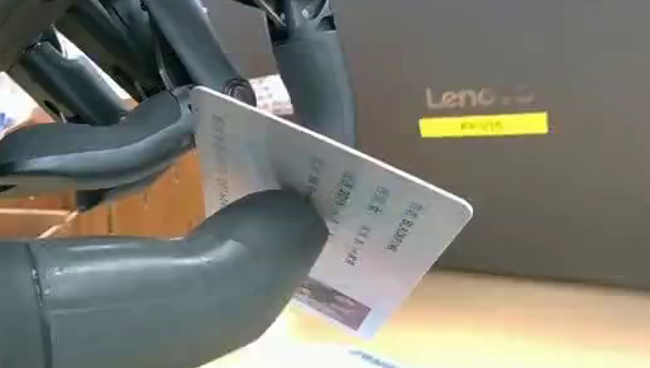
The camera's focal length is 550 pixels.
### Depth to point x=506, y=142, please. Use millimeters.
295

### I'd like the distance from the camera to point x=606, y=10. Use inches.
10

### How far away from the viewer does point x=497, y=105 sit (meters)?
0.29

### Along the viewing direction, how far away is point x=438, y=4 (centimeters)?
28

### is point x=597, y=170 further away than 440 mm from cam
no

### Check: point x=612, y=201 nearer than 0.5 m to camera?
yes

